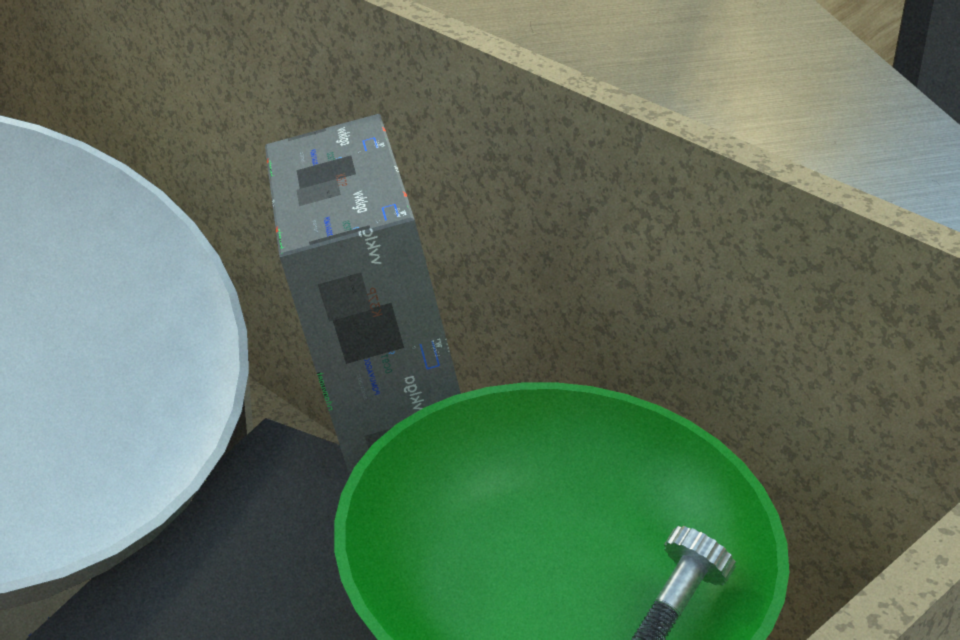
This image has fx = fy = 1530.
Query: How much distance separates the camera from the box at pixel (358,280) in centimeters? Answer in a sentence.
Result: The box at pixel (358,280) lies at roughly 44.3 centimeters from the camera.
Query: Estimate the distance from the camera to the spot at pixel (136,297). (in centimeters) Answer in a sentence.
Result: Seen from the camera, the spot at pixel (136,297) lies at a depth of 55.0 centimeters.
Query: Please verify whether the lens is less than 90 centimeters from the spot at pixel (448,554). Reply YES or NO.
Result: YES
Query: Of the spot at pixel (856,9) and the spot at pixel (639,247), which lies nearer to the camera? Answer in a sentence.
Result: Of the spot at pixel (856,9) and the spot at pixel (639,247), the one in front from the camera's view is the spot at pixel (639,247).
